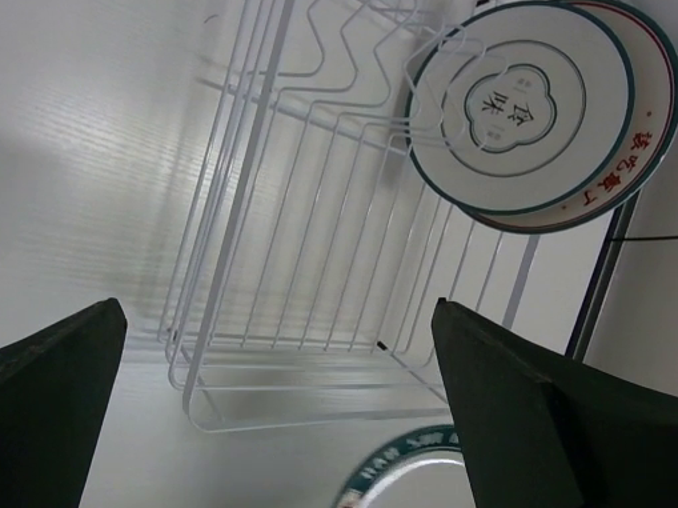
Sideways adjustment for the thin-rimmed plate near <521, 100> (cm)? Roughly 19.6 cm right for the thin-rimmed plate near <521, 100>.
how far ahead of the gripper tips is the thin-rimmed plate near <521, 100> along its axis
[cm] 29.0 cm or so.
